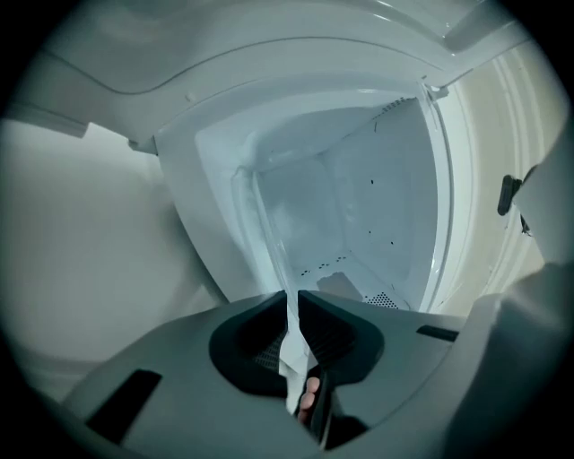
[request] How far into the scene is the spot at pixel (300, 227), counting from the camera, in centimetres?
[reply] 31 centimeters
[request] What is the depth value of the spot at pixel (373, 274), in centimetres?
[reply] 25 centimeters
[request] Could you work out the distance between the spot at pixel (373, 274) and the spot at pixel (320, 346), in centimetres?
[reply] 23 centimeters
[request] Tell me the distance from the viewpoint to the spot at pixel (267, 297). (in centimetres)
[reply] 9 centimeters
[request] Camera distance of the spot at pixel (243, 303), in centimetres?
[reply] 8 centimeters
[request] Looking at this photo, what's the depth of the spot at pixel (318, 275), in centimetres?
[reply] 31 centimeters
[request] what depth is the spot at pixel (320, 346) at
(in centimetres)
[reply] 8 centimeters
